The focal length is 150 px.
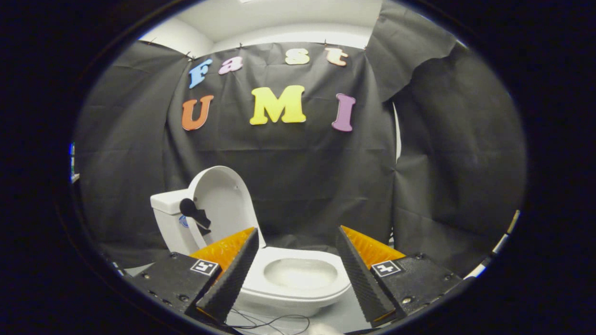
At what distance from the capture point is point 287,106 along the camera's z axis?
3.235 ft

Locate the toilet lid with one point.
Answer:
(225,200)

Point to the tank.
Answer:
(170, 220)

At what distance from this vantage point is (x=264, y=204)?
1110 millimetres

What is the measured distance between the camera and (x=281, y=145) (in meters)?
1.031

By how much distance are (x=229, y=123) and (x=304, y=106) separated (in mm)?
554

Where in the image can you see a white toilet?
(297,281)

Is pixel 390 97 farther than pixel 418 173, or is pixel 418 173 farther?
pixel 390 97

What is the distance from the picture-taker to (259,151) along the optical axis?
104.1cm

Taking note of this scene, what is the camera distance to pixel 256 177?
106.7 centimetres

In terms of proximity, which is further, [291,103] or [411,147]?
[291,103]

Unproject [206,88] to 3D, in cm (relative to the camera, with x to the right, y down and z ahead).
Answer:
(-78.7, -78.0, 96.3)

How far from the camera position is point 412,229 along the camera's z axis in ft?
1.985

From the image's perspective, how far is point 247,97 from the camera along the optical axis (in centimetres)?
98.2

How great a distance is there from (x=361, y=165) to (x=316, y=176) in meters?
0.333

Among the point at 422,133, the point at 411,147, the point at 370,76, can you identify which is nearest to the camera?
the point at 422,133

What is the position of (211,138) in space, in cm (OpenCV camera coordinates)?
(-66.1, -25.6, 102.0)

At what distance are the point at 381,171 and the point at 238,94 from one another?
1220 millimetres

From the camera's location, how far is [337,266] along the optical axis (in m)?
0.446

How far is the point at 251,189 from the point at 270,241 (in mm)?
535
